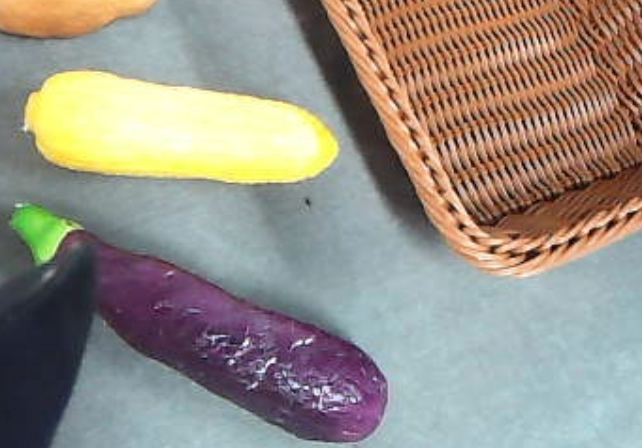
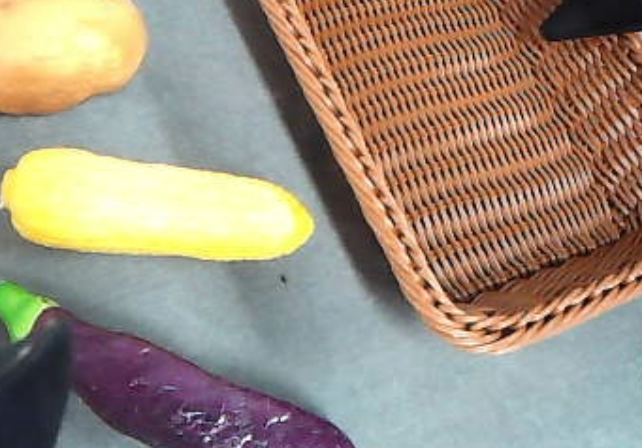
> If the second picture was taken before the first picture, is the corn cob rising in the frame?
yes
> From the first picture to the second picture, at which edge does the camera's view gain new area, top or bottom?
top
